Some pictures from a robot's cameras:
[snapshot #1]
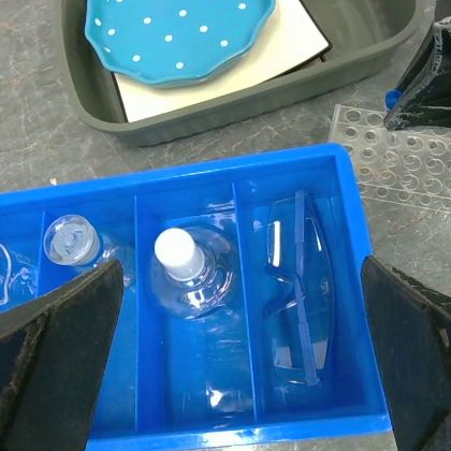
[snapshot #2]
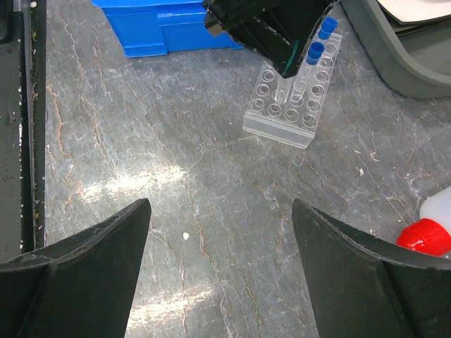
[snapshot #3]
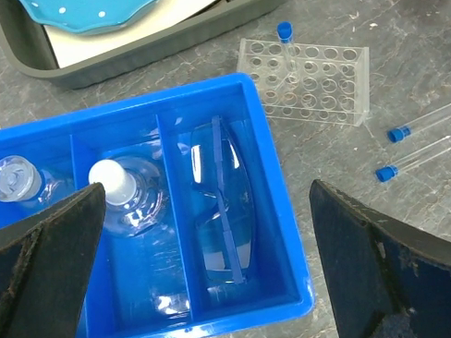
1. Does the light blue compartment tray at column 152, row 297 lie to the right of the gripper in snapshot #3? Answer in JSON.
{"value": false}
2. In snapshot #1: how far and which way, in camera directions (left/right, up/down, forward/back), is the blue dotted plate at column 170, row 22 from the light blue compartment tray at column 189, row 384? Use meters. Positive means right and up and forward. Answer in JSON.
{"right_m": -0.031, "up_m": 0.339, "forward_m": 0.084}
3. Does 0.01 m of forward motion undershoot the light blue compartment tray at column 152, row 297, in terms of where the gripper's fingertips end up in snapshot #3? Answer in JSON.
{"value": true}
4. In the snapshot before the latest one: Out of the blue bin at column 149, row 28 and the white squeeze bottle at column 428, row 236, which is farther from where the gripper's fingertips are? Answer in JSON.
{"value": "blue bin"}
